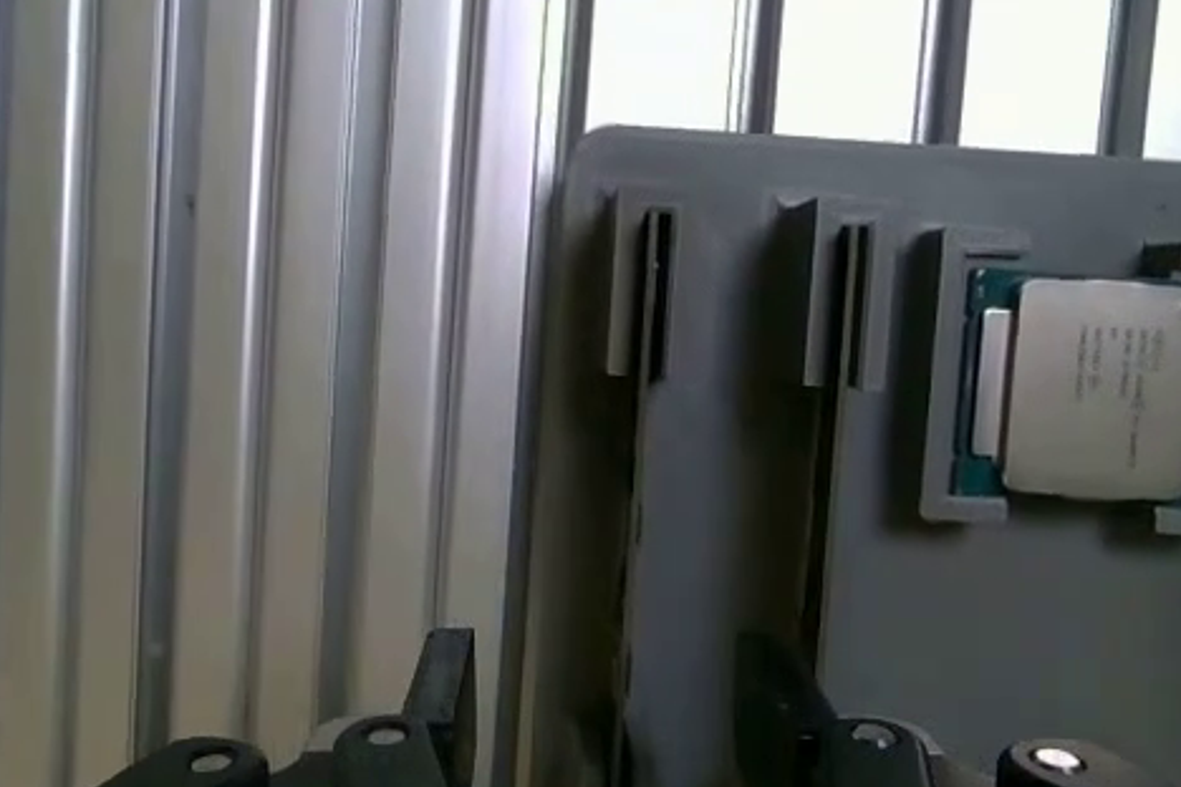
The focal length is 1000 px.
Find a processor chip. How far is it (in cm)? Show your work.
Location: (1109, 356)
Edges: (1100, 496), (1111, 280)
Apparent span = √((1111 - 1100)² + (496 - 280)²) = 216 px
Actual span ≈ 4.2 cm
Distance = focal length · actual span / apparent span = 1000 · 4.2 / 216 = 19.4 cm
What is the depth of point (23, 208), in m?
0.211
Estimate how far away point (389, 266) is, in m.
0.211
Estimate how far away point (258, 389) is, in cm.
21.4
